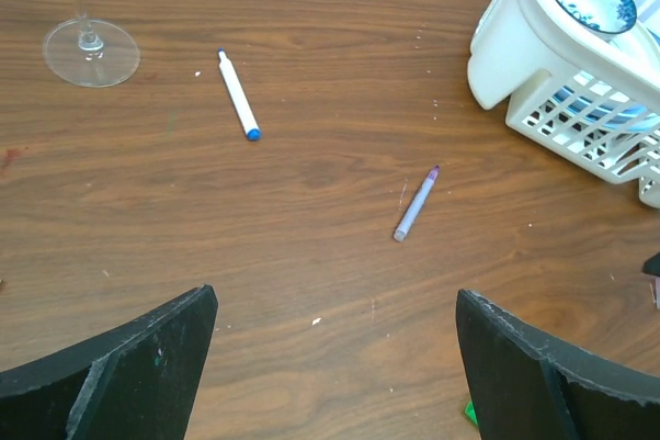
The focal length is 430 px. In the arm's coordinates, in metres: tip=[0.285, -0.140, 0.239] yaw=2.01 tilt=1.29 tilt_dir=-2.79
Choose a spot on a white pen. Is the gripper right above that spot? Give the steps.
White pen: at (230, 77)
Going straight down, the gripper lands at: (263, 372)
Gap right in the image: about -0.060 m
Gap up in the image: about 0.282 m
Image right, in the arm's axes = (cos(yaw), sin(yaw)) = (cos(2.01), sin(2.01)) = (-0.425, 0.905)
Image up, in the arm's axes = (-sin(yaw), cos(yaw)) = (-0.905, -0.425)
Move = gap right * image right + gap up * image up = -0.060 * (-0.425, 0.905) + 0.282 * (-0.905, -0.425) = (-0.230, -0.174) m
Goal = tip + move = (0.285, -0.140) + (-0.230, -0.174) = (0.055, -0.314) m
Distance to move = sqrt((-0.230)^2 + (-0.174)^2) = 0.288 m
Lined up (within 0.02 m)? 0.288 >= 0.02, so no
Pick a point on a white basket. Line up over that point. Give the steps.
White basket: at (534, 55)
Going straight down, the gripper lands at: (263, 372)
Gap right in the image: about 0.233 m
Gap up in the image: about 0.303 m
Image right, in the arm's axes = (cos(yaw), sin(yaw)) = (cos(2.01), sin(2.01)) = (-0.425, 0.905)
Image up, in the arm's axes = (-sin(yaw), cos(yaw)) = (-0.905, -0.425)
Move = gap right * image right + gap up * image up = 0.233 * (-0.425, 0.905) + 0.303 * (-0.905, -0.425) = (-0.373, 0.082) m
Goal = tip + move = (0.285, -0.140) + (-0.373, 0.082) = (-0.088, -0.058) m
Distance to move = sqrt((-0.373)^2 + 0.082^2) = 0.382 m
Already lined up (within 0.02 m)? 0.382 >= 0.02, so no
